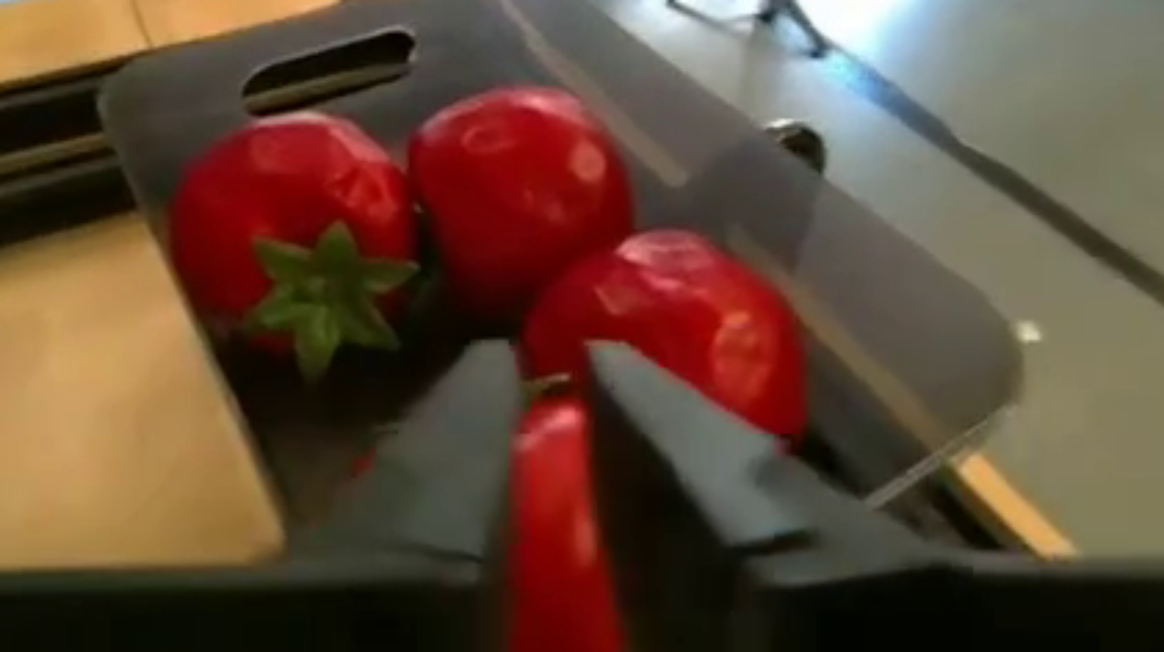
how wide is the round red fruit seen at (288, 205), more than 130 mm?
No.
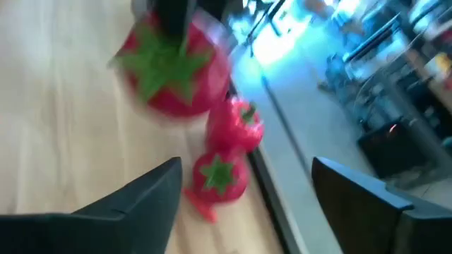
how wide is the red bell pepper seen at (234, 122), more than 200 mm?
No.
